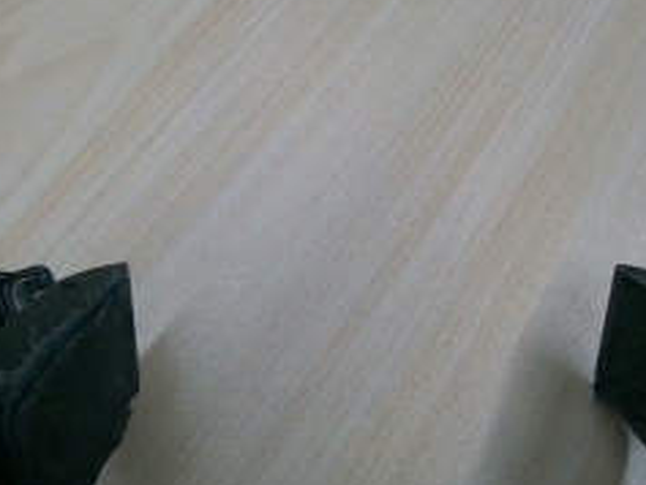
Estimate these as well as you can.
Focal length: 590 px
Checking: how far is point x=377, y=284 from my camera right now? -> 0.113 m.
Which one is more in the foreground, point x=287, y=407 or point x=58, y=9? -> Point x=287, y=407.
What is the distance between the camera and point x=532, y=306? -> 0.111 m.
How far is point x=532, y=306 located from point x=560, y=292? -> 0.006 m.
